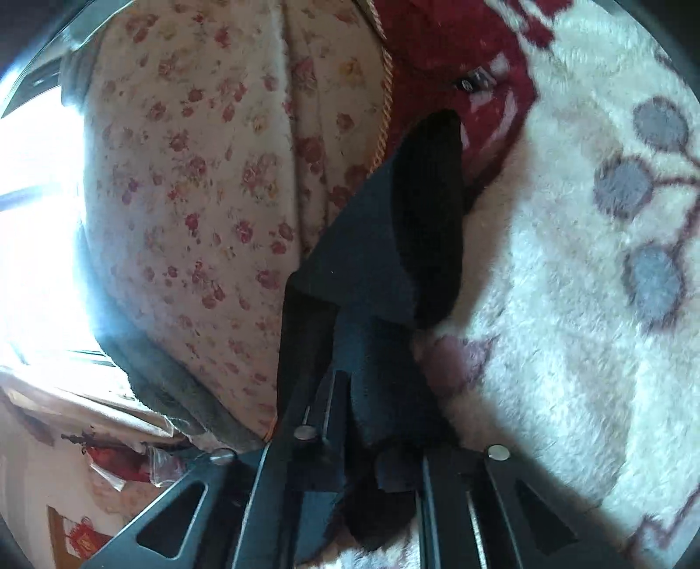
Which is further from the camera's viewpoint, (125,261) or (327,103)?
(125,261)

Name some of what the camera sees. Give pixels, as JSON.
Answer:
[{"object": "pants", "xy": [380, 262]}]

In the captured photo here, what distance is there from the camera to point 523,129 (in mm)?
82

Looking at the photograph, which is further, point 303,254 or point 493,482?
point 303,254

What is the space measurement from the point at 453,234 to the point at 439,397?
0.237 ft

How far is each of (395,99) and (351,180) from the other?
0.08 metres

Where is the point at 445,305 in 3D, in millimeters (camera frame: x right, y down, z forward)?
(42, -2, 116)

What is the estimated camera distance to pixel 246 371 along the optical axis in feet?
1.36

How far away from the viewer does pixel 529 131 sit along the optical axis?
0.08 meters

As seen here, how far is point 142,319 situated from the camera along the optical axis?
1.361 ft

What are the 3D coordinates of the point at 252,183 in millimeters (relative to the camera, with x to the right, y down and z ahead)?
(-100, -126, 236)

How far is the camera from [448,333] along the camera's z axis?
11.7 centimetres

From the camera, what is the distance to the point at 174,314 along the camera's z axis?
0.39 meters

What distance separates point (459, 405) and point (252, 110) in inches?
11.24

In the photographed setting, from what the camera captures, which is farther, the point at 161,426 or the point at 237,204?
the point at 161,426

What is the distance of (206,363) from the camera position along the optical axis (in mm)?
455

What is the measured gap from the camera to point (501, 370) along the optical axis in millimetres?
84
